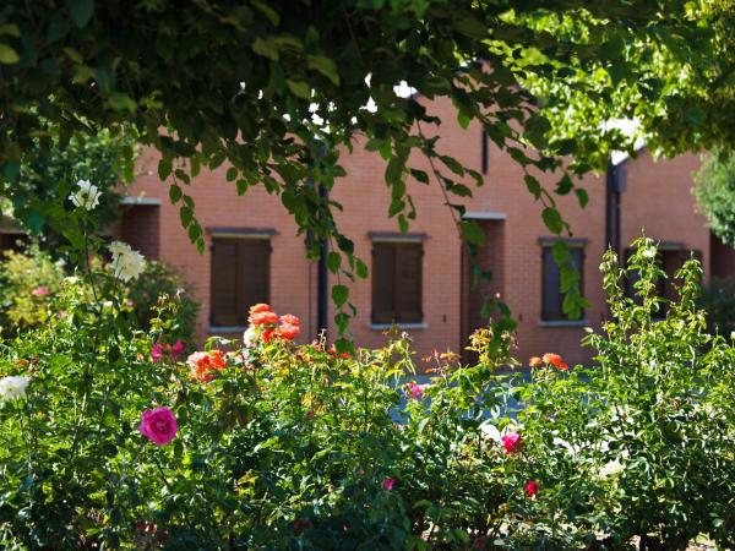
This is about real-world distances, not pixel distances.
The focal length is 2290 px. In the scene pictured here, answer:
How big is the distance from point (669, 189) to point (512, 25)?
124 feet

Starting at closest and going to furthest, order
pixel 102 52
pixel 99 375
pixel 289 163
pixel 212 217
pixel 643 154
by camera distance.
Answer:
pixel 102 52
pixel 289 163
pixel 99 375
pixel 212 217
pixel 643 154

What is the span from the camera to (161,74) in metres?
5.66

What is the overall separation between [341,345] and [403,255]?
30.9m

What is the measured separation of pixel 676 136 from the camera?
20605mm

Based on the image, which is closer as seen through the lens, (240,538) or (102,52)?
(102,52)

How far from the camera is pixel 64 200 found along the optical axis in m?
7.45

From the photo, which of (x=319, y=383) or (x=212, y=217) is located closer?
(x=319, y=383)

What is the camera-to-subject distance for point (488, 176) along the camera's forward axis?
39044mm

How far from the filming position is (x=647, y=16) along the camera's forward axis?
5934 millimetres

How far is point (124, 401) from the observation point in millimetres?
8812

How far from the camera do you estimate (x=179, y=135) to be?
20.6ft

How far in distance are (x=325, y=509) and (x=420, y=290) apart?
1170 inches

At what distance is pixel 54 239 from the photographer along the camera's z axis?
28.7 m

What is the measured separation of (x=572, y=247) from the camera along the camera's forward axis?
131ft

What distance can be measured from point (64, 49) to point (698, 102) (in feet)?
49.9

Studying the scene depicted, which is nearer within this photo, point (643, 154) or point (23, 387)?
point (23, 387)

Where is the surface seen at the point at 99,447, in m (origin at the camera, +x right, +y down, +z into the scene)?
(-0.95, 0.61, 8.16)

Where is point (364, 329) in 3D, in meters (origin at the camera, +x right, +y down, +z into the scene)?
(-0.05, 0.87, 36.46)

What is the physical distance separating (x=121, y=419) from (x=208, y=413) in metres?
0.34

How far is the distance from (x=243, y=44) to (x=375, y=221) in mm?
31591

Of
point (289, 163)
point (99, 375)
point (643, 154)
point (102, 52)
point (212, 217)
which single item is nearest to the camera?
point (102, 52)

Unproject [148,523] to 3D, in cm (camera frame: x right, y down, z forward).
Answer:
(-78, 88, 813)
